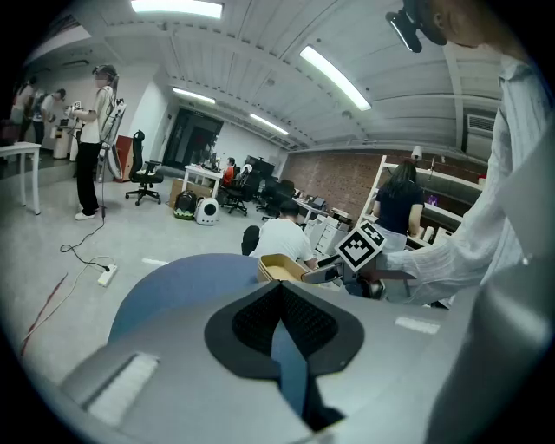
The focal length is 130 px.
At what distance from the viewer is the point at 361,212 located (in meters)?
2.37

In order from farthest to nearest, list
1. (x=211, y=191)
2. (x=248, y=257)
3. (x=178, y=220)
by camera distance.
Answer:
1. (x=211, y=191)
2. (x=178, y=220)
3. (x=248, y=257)

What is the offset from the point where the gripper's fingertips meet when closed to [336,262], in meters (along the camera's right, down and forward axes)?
(0.119, 0.045, 0.165)

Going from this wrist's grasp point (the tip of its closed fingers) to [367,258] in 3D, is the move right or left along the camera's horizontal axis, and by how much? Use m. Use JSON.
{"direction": "right", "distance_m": 0.154}

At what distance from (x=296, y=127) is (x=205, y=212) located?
3.56 metres

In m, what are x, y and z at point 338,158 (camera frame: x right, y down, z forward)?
(1.544, -1.590, 3.093)

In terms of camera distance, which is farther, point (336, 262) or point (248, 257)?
point (248, 257)

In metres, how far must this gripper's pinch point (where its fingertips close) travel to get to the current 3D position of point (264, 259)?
0.28

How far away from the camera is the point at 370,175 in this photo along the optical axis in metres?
2.31

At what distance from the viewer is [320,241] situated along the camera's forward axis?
7.939 feet

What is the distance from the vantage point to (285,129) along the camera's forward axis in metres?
3.51

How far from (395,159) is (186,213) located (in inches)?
146.70

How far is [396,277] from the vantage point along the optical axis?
0.20 m

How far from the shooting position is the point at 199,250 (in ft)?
4.17

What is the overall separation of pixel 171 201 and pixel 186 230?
785 mm

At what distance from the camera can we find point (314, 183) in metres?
3.67

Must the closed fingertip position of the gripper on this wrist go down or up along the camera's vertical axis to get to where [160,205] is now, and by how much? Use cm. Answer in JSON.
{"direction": "up", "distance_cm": 26.2}

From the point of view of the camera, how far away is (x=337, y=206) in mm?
2864

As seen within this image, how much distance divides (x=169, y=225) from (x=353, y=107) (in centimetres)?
352.7

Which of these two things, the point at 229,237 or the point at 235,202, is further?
the point at 235,202

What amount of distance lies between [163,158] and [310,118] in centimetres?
488.0

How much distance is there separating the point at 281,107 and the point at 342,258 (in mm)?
3742

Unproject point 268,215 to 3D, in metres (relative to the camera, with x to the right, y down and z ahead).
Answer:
(-0.310, -0.092, 3.590)

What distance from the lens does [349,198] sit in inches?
104.63

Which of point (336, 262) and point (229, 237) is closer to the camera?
point (336, 262)

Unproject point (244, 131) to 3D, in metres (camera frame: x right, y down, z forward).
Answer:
(-1.269, -3.128, 4.096)

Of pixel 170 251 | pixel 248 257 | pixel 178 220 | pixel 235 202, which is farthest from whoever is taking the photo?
pixel 235 202
